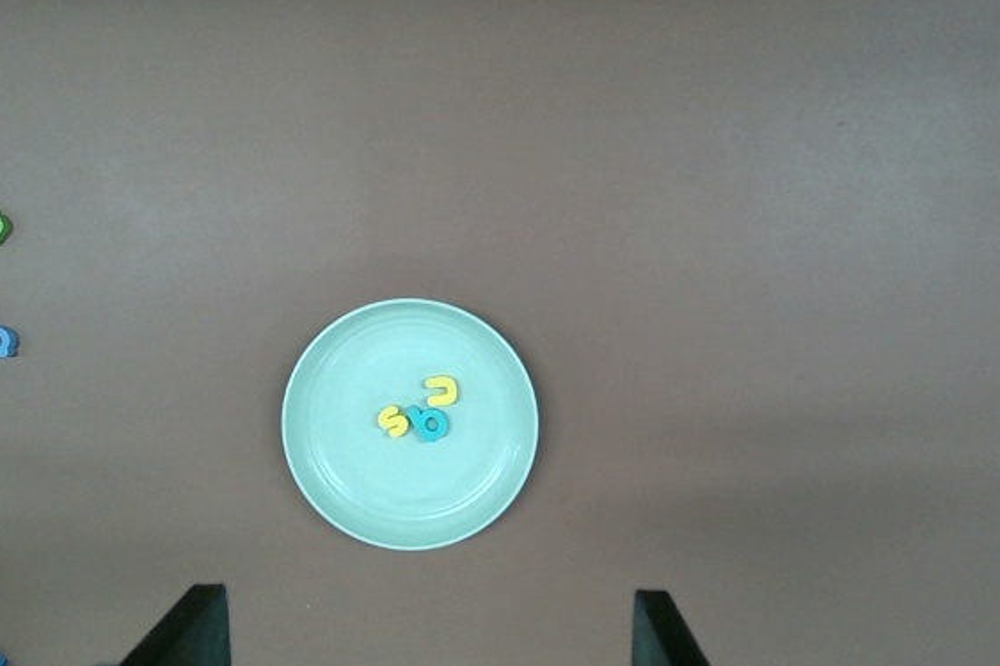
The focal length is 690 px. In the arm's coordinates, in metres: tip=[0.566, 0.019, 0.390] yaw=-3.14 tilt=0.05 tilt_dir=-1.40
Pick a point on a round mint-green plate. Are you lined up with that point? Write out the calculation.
Round mint-green plate: pixel (409, 492)
Going straight down, the gripper lands at: (468, 394)
Offset right in the picture ≈ -0.049 m
Offset up in the picture ≈ -0.080 m
Picture right, in the arm's axes = (cos(yaw), sin(yaw)) = (cos(-3.14), sin(-3.14)) = (-1.000, -0.002)
Picture up, in the arm's axes = (-sin(yaw), cos(yaw)) = (0.002, -1.000)
Move = offset right × picture right + offset up × picture up = -0.049 × (-1.000, -0.002) + (-0.080) × (0.002, -1.000) = (0.049, 0.080) m
New position = tip + move = (0.566, 0.019) + (0.049, 0.080) = (0.615, 0.099) m
Length of the move = √(0.049² + 0.080²) = 0.094 m
Lined up (within 0.02 m)? 0.094 ≥ 0.02, so no
